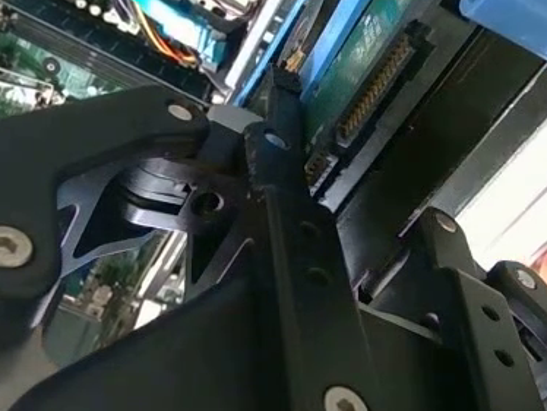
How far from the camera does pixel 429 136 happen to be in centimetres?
11.8

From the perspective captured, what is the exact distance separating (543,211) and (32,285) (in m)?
0.441

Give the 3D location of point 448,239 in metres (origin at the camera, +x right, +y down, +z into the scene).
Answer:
(0.037, 0.007, 0.122)

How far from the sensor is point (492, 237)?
0.460 meters

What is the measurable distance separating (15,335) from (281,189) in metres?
0.047

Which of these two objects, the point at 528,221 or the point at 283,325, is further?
the point at 528,221

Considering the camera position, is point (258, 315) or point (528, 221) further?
point (528, 221)

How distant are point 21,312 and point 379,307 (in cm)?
7.4

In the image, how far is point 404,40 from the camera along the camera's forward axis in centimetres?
10.9

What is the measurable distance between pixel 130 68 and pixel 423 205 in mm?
267

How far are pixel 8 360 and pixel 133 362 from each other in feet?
0.047

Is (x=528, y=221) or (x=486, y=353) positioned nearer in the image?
(x=486, y=353)

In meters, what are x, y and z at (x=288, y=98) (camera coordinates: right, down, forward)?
(0.004, -0.027, 0.145)

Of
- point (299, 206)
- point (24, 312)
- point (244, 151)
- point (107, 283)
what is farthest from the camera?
point (107, 283)

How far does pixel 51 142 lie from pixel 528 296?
0.091 metres

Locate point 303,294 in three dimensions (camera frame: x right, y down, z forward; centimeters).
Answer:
(0.4, 1.2, 7.8)

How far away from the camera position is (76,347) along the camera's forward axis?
43.5 cm

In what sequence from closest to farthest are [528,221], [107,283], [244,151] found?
[244,151]
[528,221]
[107,283]

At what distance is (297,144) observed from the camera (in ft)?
0.416

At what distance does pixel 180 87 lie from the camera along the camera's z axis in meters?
0.353

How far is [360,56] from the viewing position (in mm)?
126

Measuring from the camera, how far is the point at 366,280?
0.129 metres

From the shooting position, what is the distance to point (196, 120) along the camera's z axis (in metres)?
0.113
